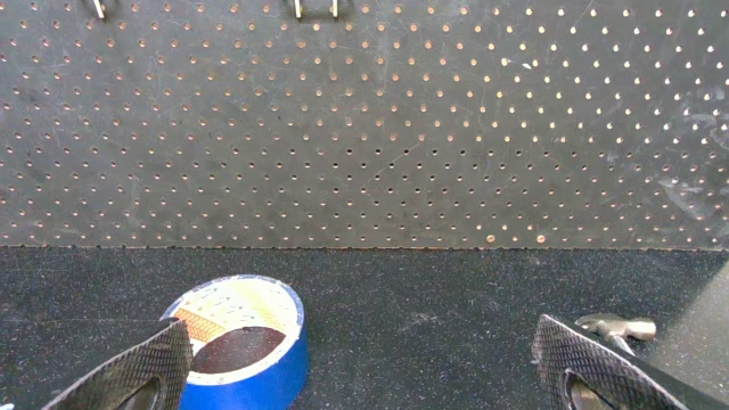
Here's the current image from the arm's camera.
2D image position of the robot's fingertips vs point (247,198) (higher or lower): Lower
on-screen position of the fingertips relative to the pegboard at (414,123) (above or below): Below
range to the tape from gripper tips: 20.7 centimetres
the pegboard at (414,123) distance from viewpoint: 32.6 centimetres
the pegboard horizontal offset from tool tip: Right by 4.0 centimetres
